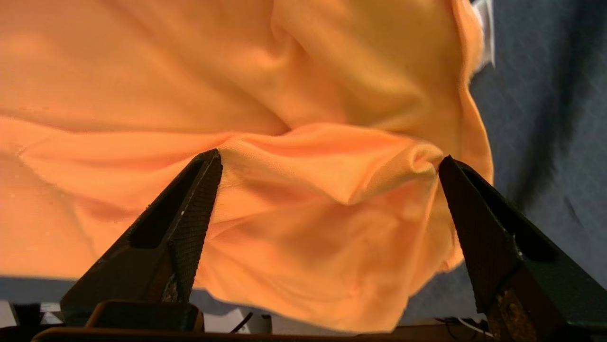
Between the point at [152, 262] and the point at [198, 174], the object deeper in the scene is the point at [198, 174].
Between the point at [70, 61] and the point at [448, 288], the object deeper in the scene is the point at [448, 288].
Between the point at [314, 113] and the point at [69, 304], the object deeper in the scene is the point at [314, 113].
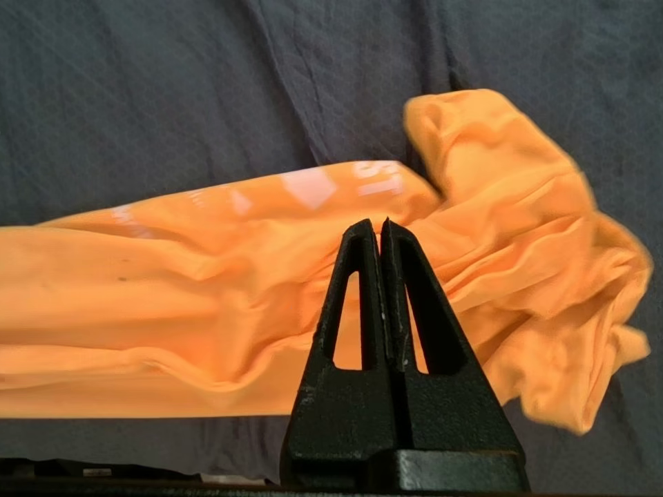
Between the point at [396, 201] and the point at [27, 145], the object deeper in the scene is the point at [27, 145].
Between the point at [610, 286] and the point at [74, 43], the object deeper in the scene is the point at [74, 43].
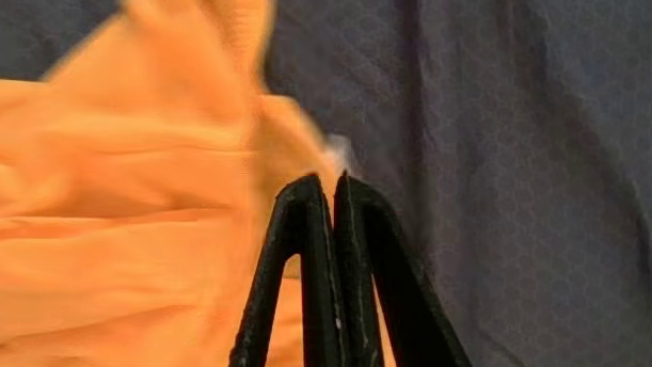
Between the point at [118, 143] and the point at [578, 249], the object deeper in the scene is the point at [578, 249].
